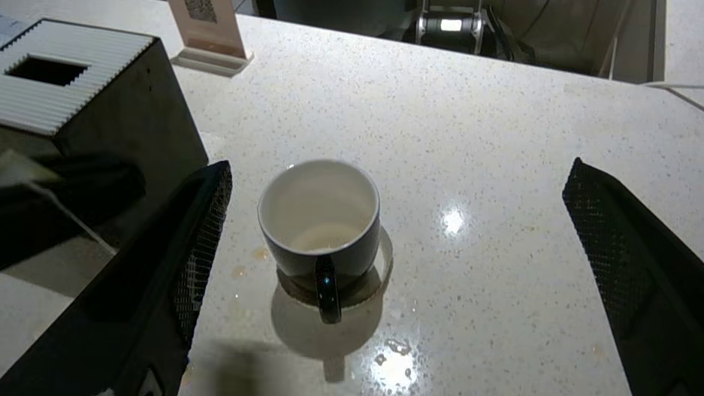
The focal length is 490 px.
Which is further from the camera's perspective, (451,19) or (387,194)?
(451,19)

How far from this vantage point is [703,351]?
2.85 inches

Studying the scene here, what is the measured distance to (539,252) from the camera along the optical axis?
0.421 metres

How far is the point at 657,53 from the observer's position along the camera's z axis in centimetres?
63.2

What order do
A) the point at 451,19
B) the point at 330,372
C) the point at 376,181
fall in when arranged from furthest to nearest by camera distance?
1. the point at 451,19
2. the point at 376,181
3. the point at 330,372

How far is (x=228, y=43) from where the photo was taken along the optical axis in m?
0.638

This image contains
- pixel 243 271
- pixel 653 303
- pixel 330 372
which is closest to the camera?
pixel 653 303

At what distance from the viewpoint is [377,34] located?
6.268 ft

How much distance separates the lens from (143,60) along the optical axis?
0.409 metres

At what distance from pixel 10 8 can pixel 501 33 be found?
1.389 m

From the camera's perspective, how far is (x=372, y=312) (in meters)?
0.401

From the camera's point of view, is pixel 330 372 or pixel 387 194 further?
pixel 387 194

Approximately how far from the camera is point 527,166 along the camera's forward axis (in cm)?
48.9

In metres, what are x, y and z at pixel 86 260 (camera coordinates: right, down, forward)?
(-0.254, 0.060, 0.463)

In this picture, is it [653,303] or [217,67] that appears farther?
[217,67]

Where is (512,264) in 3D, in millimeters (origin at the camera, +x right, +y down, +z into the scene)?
(139, 58, 416)

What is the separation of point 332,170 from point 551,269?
0.205 meters

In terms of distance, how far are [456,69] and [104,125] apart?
0.407m

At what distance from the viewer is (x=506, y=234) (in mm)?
438

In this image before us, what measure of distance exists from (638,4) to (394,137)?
90.4 cm

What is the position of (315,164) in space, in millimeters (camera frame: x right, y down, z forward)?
(-29, -25, 382)

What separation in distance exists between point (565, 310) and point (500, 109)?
25.3 centimetres

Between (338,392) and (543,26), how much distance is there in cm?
166.6
